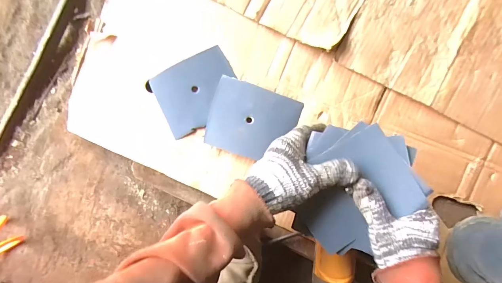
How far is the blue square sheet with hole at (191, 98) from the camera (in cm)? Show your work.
Edge pixels: (161, 110), (233, 71)
Actual span ≈ 14.0 cm
Apparent span = √((233 - 161)² + (110 - 71)²) = 82 px
Focal length ≈ 280 px
Distance from the camera = focal length × actual span / apparent span = 280 × 14.0 / 82 = 47.8 cm
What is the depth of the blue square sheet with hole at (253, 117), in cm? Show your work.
Edge pixels: (214, 94), (297, 124)
Actual span ≈ 14.7 cm
Apparent span = √((297 - 214)² + (124 - 94)²) = 88 px
Distance from the camera = focal length × actual span / apparent span = 280 × 14.7 / 88 = 46.8 cm
